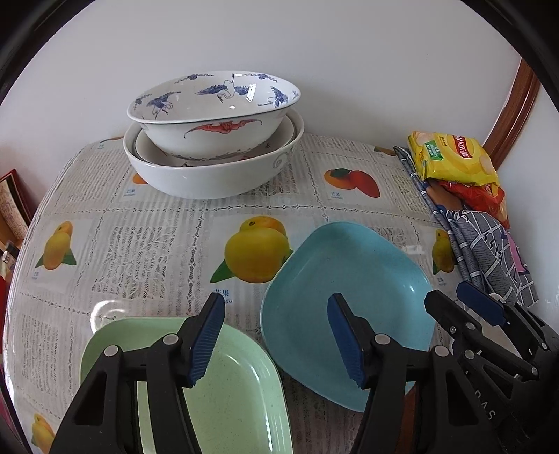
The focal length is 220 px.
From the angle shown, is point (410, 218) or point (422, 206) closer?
point (410, 218)

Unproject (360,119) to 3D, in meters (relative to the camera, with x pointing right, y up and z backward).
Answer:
(0.151, 0.222, -0.318)

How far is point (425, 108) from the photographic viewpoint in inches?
11.24

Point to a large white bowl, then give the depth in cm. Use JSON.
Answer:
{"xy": [209, 171], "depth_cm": 14.9}

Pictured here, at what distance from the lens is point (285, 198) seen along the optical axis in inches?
9.00

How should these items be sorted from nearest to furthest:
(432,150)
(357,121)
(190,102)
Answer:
(190,102)
(432,150)
(357,121)

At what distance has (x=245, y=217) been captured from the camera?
0.666 ft

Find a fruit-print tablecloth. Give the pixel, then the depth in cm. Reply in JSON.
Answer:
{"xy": [146, 244], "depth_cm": 17.7}

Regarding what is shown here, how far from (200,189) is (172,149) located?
0.146ft

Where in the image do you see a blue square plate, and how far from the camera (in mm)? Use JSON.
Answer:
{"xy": [349, 279], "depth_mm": 181}

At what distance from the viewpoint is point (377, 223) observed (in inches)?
9.06

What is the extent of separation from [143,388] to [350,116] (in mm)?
448

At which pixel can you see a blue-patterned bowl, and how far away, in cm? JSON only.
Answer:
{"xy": [213, 111], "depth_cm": 24.0}

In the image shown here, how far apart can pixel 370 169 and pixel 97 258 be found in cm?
37.4

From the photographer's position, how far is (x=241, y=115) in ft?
0.44

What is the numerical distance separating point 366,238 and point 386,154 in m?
0.26

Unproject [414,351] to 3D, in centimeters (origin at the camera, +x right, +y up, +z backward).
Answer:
(5.7, -4.4, -6.7)

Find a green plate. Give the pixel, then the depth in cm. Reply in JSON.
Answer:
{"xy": [227, 384], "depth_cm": 12.1}

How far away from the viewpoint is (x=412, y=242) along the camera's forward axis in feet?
0.72

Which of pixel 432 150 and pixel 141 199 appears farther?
pixel 432 150

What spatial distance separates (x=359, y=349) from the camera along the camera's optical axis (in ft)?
0.23

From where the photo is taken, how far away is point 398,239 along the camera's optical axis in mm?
220

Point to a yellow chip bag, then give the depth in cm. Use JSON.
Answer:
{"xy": [450, 157], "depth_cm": 24.8}
